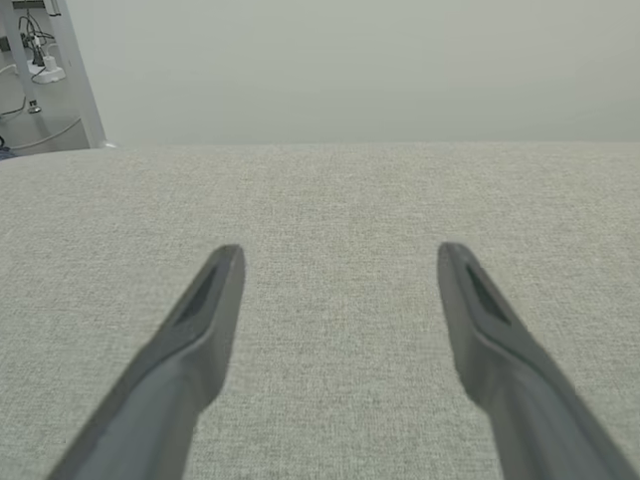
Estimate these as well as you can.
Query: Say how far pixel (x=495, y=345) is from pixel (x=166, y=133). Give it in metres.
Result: ~0.69 metres
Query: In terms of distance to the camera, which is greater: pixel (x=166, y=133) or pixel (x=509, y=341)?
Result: pixel (x=166, y=133)
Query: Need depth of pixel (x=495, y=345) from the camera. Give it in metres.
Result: ~0.08 metres
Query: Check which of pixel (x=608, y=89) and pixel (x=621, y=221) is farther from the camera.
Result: pixel (x=608, y=89)
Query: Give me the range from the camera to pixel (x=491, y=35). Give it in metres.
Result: ~0.59 metres
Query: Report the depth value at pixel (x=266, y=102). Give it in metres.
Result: ~0.66 metres
